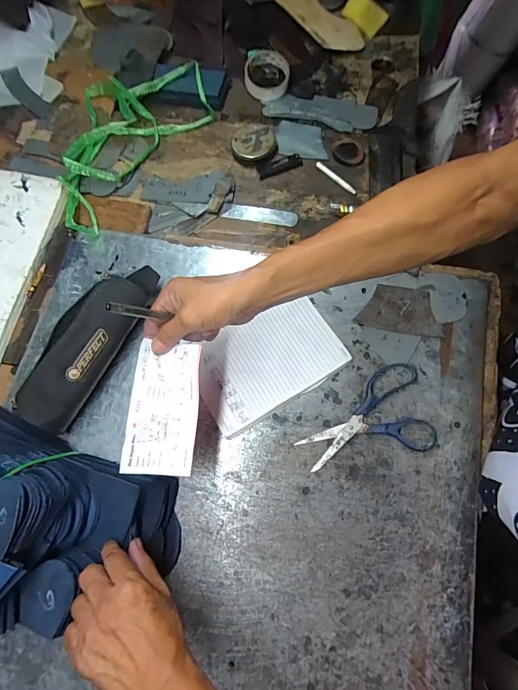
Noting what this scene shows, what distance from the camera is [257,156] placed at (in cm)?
60.6

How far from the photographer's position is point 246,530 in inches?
16.94

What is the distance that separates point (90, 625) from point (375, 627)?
297 millimetres

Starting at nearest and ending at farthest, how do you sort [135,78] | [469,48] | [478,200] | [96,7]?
[478,200], [135,78], [96,7], [469,48]

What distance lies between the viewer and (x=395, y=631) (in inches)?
15.42

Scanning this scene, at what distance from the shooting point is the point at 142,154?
2.108 ft

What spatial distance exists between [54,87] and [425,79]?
2.644ft

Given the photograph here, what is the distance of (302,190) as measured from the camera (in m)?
0.600

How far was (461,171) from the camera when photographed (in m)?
0.303

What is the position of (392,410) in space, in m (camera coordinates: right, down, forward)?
(0.173, 0.085, 0.460)

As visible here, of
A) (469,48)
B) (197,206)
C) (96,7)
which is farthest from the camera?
(469,48)

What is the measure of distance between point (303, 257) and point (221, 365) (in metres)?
0.205

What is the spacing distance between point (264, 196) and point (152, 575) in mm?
555

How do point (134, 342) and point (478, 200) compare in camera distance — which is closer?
point (478, 200)

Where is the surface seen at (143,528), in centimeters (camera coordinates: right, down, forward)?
(-13.1, 20.7, 40.0)

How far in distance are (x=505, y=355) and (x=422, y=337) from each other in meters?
0.169

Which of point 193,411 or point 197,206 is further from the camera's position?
point 197,206

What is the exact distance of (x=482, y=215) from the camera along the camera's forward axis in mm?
315

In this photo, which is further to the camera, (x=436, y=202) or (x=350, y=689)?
(x=350, y=689)

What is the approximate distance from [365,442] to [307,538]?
13.4cm

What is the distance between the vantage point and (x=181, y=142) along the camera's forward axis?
0.647 m

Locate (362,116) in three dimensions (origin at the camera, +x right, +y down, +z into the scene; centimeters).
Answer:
(19.6, -43.1, 66.9)

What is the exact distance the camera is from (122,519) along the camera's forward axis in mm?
382
